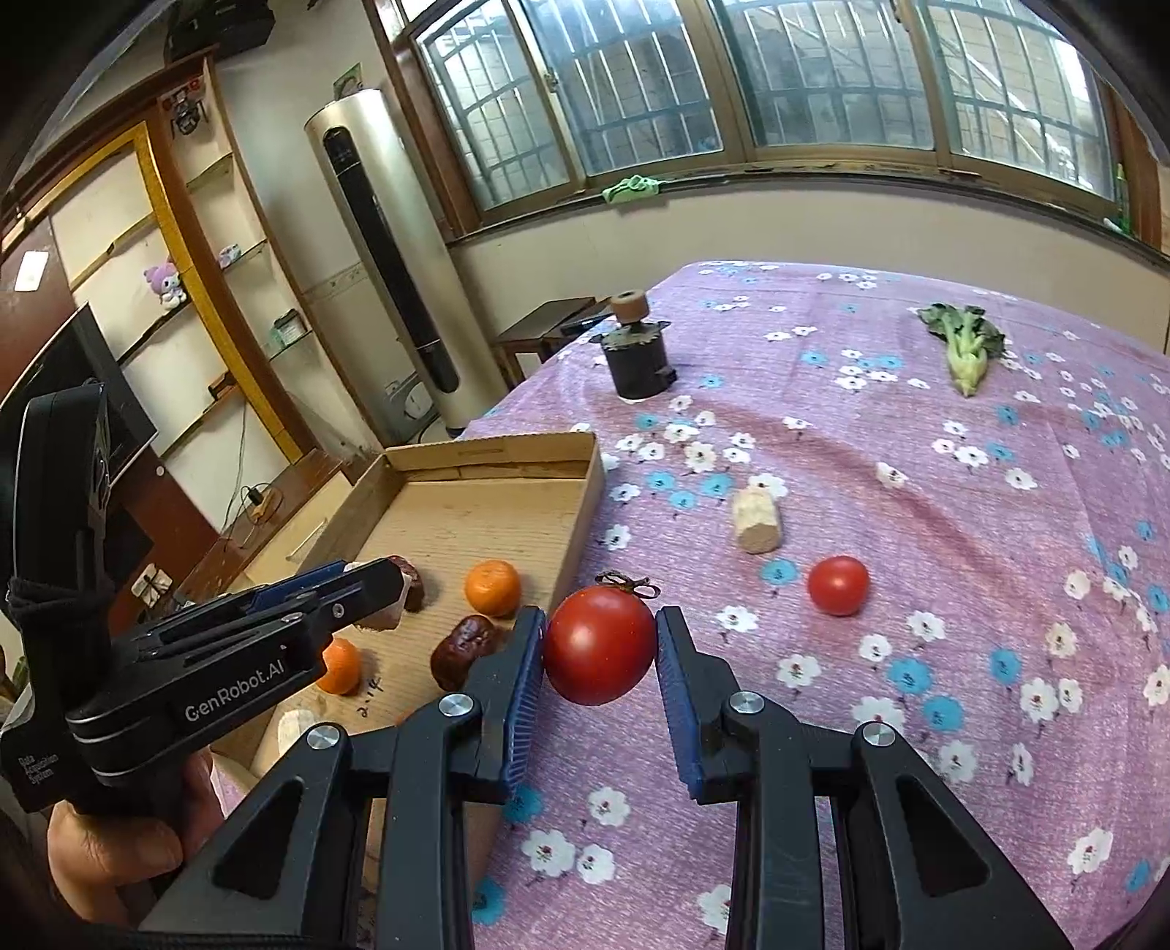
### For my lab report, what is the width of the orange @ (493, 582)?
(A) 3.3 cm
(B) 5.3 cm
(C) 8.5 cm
(A)

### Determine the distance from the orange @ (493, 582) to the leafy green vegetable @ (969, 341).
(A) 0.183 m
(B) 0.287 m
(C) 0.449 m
(C)

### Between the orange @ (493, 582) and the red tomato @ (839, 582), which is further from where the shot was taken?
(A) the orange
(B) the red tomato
(A)

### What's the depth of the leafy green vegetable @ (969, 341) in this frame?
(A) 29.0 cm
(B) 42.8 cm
(A)

